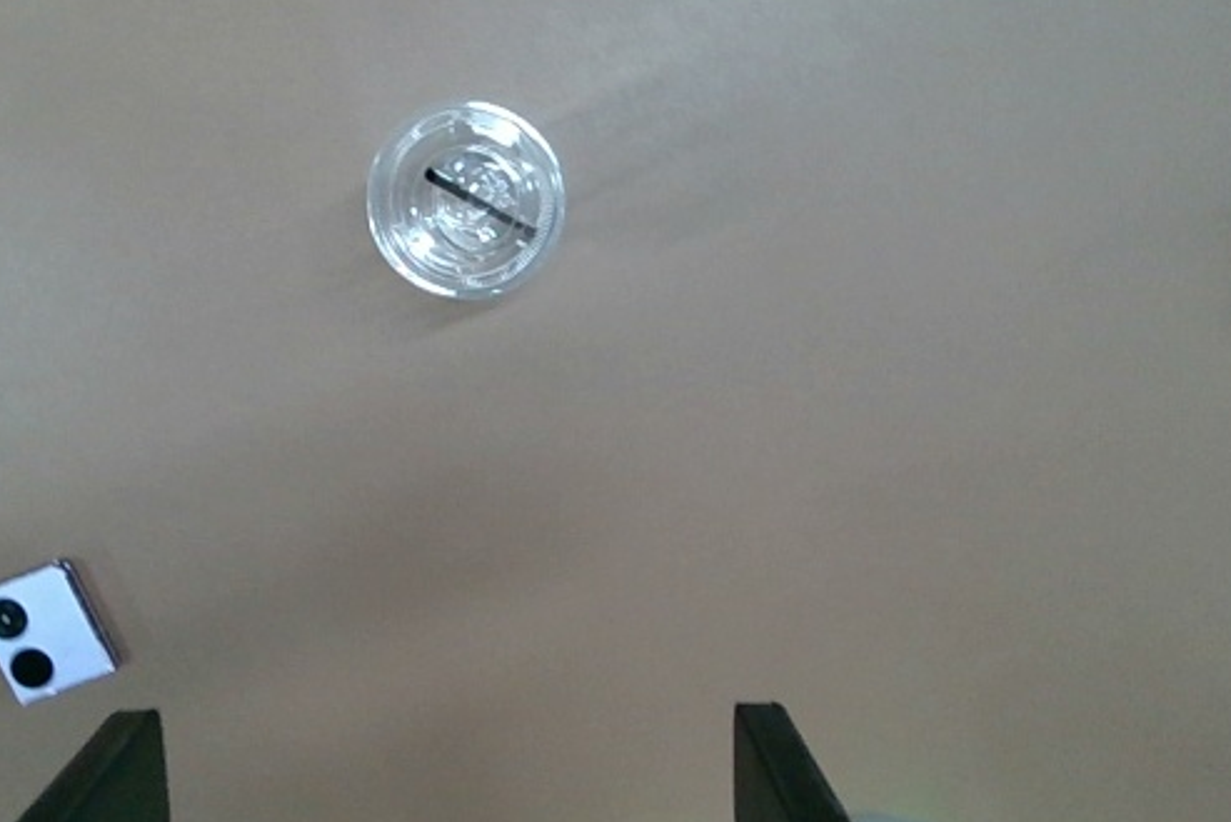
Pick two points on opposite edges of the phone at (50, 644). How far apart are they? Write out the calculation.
Real size ≈ 8.4 cm
Edge pixels: (18, 579), (72, 686)
Size in pixels = √((72 - 18)² + (686 - 579)²) = 120 px
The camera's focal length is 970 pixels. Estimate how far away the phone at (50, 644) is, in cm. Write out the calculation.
Distance = focal length · real size / size in pixels = 970 · 8.4 / 120 = 67.9 cm
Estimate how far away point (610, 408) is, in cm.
63.7
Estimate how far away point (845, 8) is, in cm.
58.8
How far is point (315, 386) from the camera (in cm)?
64.2
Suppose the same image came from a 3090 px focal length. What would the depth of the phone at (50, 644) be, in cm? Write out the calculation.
Distance = focal length · real size / size in pixels = 3090 · 8.4 / 120 = 216.3 cm
